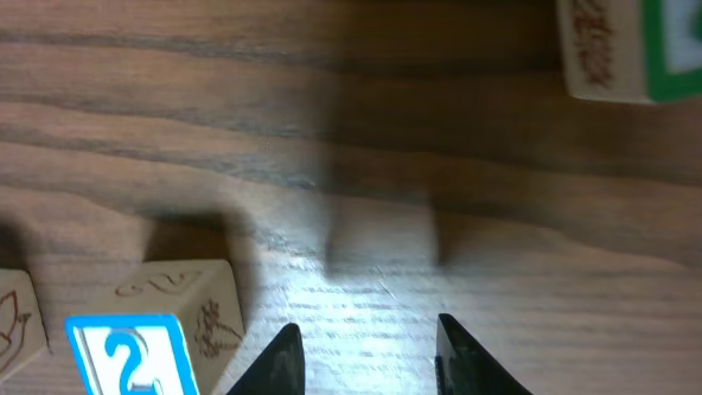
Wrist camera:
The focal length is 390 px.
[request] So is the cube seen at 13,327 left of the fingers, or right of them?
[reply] left
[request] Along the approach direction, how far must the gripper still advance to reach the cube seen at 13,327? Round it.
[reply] approximately 2cm
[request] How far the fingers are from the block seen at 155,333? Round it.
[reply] approximately 5cm
